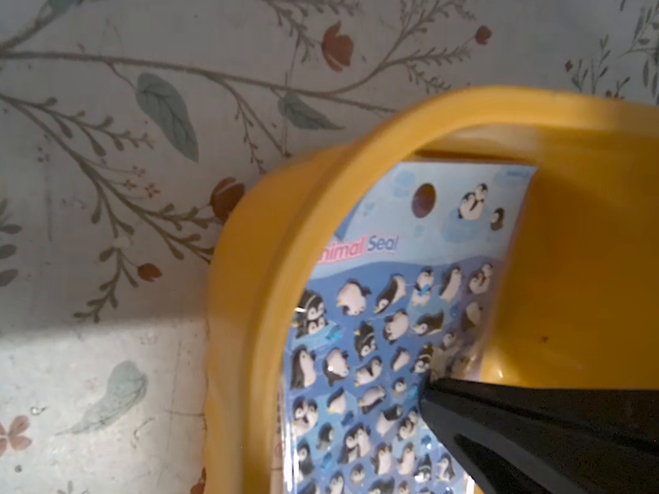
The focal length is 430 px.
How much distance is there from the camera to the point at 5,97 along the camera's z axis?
0.093m

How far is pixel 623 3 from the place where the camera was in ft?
0.644

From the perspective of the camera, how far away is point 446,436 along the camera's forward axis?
148 millimetres

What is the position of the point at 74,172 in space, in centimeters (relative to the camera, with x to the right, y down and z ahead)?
(-6.5, -1.7, 10.2)

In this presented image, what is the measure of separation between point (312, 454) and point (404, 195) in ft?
0.267

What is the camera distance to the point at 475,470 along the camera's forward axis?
0.483 feet

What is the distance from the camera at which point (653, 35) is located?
21.1cm

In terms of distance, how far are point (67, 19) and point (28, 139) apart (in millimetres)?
27

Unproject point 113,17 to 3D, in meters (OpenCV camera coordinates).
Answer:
(-0.052, -0.051, 0.102)

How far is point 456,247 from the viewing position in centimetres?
15.3

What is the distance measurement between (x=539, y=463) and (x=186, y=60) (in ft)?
0.442

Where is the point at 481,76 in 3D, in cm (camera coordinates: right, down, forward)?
(5.1, -5.5, 16.6)

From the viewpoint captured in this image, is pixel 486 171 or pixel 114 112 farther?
pixel 486 171

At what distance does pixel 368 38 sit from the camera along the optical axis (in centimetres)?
14.0

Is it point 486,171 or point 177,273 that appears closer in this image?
point 177,273

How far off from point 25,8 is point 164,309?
7.5 cm

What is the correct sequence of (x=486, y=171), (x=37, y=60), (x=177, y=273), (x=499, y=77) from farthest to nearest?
(x=499, y=77) → (x=486, y=171) → (x=177, y=273) → (x=37, y=60)

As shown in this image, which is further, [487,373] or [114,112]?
[487,373]

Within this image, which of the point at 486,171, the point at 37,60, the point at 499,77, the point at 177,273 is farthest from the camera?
the point at 499,77

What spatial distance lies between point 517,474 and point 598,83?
15.1cm

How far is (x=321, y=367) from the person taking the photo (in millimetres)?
131

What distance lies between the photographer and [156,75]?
10.9 centimetres

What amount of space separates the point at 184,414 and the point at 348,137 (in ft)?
0.325
